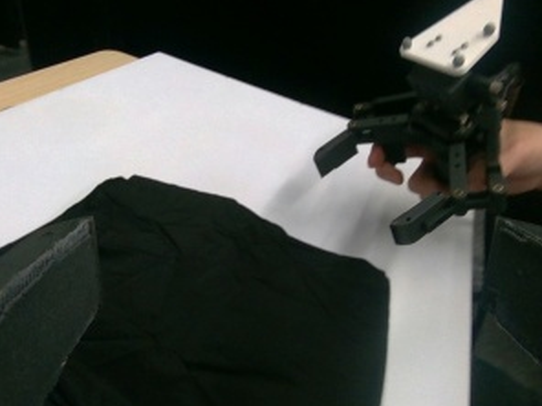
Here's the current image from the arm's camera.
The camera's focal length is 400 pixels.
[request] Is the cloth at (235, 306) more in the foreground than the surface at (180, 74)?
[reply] Yep
